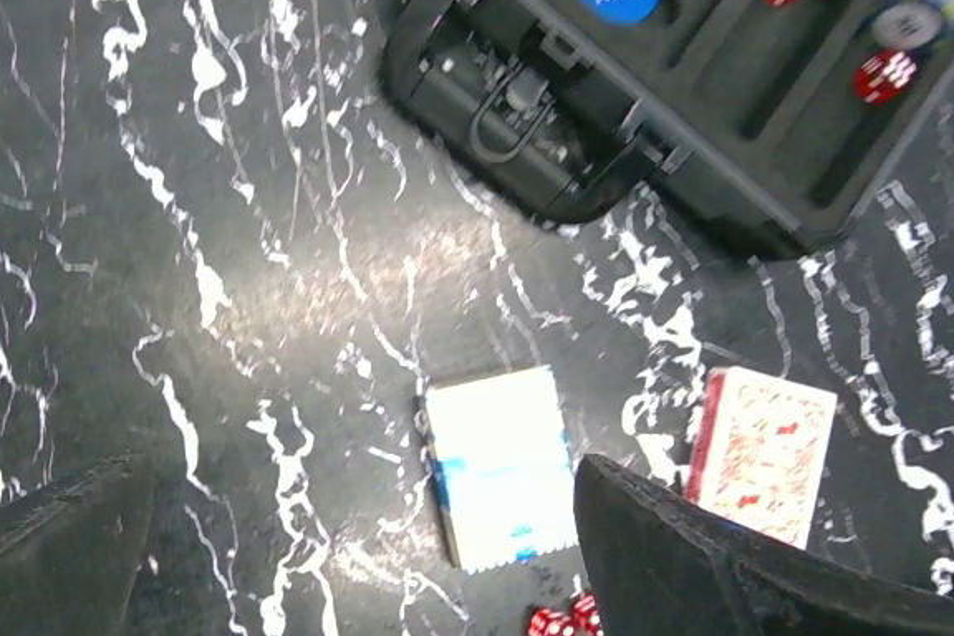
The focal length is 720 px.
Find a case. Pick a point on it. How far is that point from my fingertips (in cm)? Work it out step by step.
Where the fingertips would meet: at (359, 466), depth ≈ 14.9 cm
Case: at (698, 101), depth ≈ 33.2 cm
Forward = object depth − fingertip depth = 33.2 − 14.9 = 18.3 cm
Right of the fingertips ≈ 15.5 cm
Down from the fingertips ≈ -14.8 cm
Distance = √(forward² + right² + down²) = √(18.3² + 15.5² + (-14.8)²) = 28.2 cm
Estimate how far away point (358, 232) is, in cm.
36.1
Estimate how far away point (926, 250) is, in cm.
41.3
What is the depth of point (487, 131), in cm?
34.5
